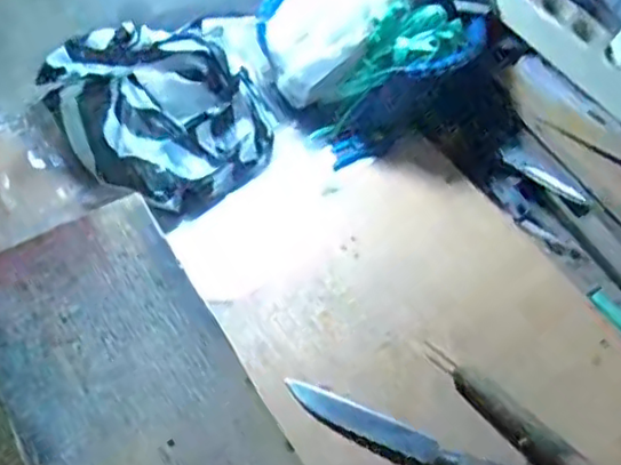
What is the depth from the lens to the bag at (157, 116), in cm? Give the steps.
Edges: (43, 102), (278, 102)
Physical size parallel to the image plane: about 24.1 cm
Size in the image = 278 - 43 = 235 px
Focal length: about 730 px
Depth = focal length * physical size / size in the image = 730 * 24.1 / 235 = 74.9 cm
